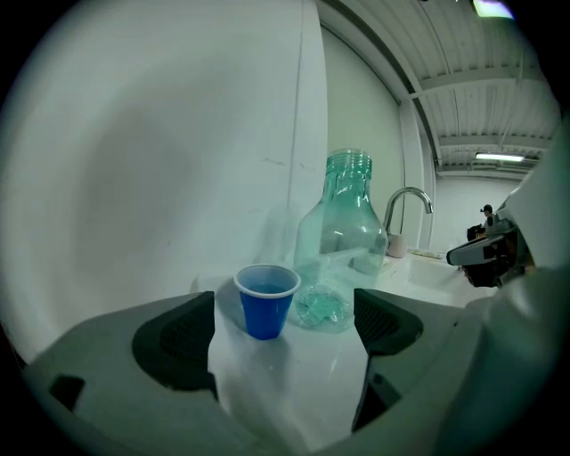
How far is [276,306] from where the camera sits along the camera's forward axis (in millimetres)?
122

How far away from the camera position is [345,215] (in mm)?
155

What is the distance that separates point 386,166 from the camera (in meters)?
0.785

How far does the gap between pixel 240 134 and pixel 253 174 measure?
0.245 feet

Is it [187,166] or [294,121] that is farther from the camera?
[294,121]

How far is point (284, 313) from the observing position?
5.25 inches

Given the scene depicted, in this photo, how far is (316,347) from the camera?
123 millimetres

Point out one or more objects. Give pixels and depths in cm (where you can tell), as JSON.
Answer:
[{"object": "clear green glass jug", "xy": [343, 241]}, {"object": "small blue cup", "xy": [265, 302], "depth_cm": 11.7}]

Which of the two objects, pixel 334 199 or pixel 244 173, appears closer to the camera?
pixel 334 199

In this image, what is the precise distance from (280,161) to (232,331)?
10.84 inches

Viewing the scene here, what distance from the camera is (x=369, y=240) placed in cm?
14.8

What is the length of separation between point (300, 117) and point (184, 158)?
24.5 cm

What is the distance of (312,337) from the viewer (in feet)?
0.453

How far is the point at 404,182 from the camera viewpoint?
1.073 m

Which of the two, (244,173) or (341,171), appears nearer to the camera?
(341,171)

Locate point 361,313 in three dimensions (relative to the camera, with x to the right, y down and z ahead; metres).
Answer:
(0.056, 0.063, 0.080)

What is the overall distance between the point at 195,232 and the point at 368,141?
0.932 metres

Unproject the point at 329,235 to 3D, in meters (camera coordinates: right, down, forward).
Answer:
(0.054, 0.010, 0.156)
